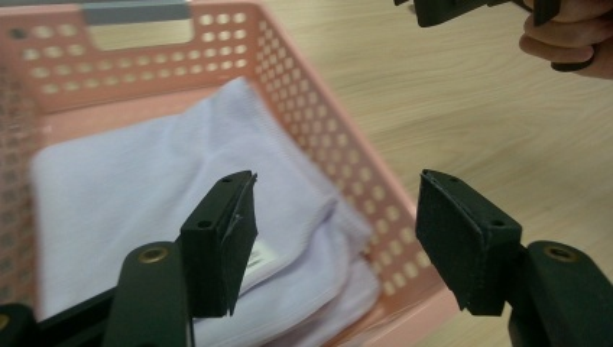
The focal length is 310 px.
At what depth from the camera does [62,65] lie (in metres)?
0.26

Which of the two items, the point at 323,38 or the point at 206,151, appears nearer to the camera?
the point at 206,151

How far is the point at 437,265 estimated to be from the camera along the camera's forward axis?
8.8 cm

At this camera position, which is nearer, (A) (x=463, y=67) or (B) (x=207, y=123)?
(B) (x=207, y=123)

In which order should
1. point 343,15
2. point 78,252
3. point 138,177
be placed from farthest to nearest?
point 343,15 > point 138,177 > point 78,252

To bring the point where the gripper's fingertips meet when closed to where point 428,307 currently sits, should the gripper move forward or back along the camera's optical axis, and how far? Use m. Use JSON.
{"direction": "forward", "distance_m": 0.027}

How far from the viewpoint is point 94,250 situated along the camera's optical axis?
190 mm

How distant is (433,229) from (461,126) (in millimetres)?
310

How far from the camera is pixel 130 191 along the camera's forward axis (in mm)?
215

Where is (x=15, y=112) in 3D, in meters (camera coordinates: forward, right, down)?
(0.215, -0.202, -0.043)

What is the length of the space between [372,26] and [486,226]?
46.4 centimetres

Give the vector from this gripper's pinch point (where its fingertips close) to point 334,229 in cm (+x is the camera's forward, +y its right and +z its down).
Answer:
(9.2, 0.9, 2.9)

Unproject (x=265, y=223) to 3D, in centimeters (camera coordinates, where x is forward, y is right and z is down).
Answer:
(20.0, -2.6, 3.1)

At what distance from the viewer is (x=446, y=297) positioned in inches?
5.66

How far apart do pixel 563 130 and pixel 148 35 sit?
51.7 cm

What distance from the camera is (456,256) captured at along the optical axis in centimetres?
7.9

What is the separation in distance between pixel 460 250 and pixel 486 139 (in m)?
0.33

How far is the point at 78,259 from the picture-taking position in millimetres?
186

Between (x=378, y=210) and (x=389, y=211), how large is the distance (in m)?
0.01

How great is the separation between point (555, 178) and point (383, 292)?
26.0 centimetres

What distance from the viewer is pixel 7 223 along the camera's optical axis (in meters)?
0.17

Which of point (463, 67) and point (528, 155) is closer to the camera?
point (528, 155)

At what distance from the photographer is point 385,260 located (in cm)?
19.9

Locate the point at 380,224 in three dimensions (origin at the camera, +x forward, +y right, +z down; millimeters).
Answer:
(196, 46, 32)

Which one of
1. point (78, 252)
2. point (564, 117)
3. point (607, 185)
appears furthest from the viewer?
point (564, 117)

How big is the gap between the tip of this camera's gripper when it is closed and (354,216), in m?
0.10

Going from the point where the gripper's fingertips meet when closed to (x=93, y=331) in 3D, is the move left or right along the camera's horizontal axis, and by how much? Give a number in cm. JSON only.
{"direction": "left", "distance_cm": 4.8}
